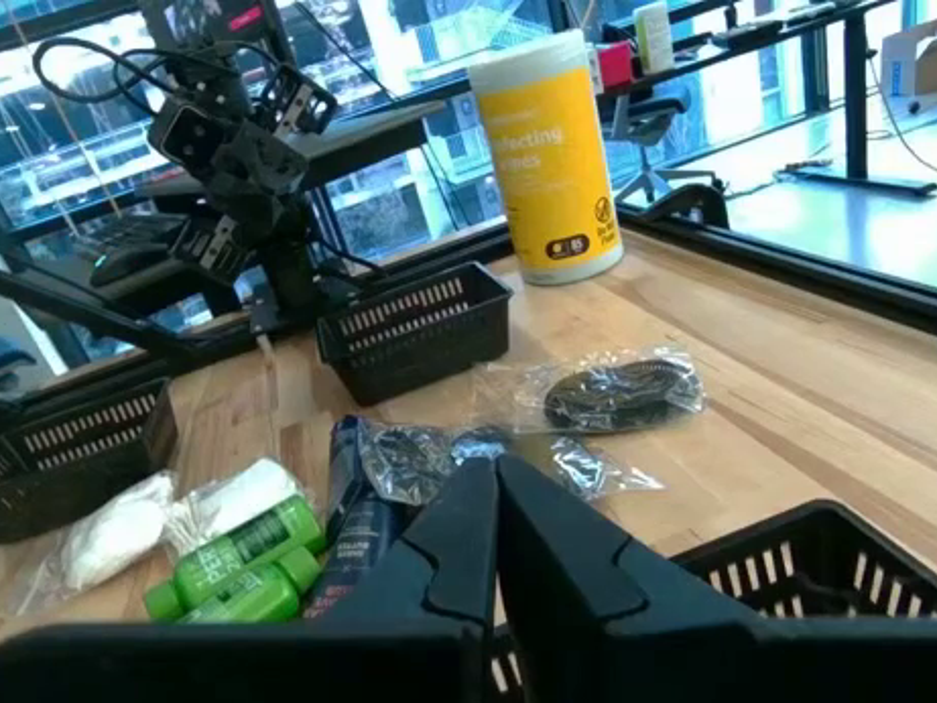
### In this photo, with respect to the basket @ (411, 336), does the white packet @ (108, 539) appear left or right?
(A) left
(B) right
A

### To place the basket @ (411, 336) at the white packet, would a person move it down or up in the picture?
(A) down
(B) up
A

